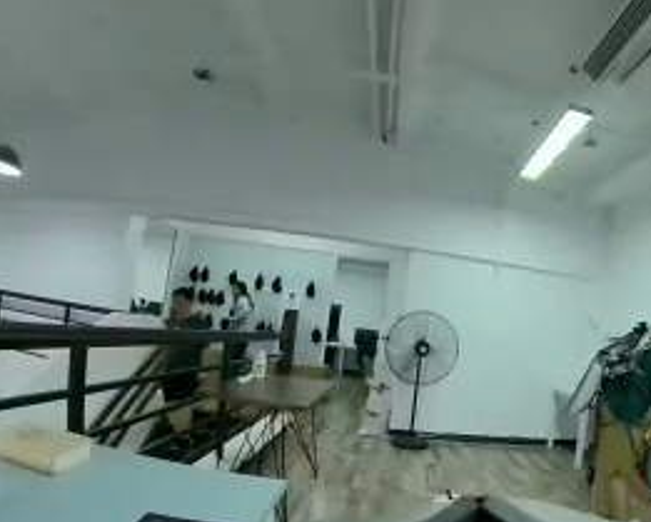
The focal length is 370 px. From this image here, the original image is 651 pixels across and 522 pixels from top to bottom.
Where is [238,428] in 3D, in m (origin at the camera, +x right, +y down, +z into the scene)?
(-0.782, 1.347, 3.077)

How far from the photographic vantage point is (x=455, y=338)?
3.75 m

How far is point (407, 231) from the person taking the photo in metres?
4.17

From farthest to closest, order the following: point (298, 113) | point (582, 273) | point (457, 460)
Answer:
point (298, 113) → point (582, 273) → point (457, 460)

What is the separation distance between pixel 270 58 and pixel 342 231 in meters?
1.90

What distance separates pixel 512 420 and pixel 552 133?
9.851ft

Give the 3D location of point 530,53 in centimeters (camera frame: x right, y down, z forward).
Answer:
(144.3, -168.4, 247.4)

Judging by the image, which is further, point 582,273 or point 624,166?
point 582,273

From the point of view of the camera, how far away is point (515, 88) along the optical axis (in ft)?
9.55

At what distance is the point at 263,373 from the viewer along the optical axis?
8.425 ft

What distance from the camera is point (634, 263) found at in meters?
3.02

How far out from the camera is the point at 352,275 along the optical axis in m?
6.17

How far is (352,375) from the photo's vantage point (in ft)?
20.08

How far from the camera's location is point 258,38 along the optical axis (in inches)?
130.35

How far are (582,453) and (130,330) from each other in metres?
3.65

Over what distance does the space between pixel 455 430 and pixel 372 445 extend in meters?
0.95

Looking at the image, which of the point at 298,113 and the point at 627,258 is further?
the point at 298,113

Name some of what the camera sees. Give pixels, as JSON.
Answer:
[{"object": "tan block", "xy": [41, 450]}]
